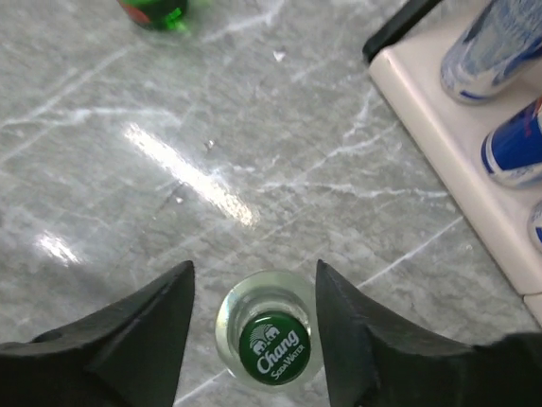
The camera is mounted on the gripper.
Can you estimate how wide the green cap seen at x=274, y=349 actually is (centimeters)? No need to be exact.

About 3 centimetres across.

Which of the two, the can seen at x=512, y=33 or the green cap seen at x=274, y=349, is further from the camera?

It's the can.

